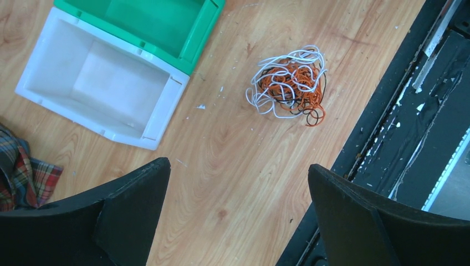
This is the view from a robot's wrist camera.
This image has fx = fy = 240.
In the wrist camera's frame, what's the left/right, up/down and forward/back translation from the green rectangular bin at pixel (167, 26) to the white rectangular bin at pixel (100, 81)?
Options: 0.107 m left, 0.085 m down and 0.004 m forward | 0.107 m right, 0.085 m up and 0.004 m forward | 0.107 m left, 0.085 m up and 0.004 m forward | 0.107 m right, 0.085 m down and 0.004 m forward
0.107 m left, 0.085 m down and 0.004 m forward

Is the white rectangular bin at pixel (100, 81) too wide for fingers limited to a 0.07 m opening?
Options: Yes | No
Yes

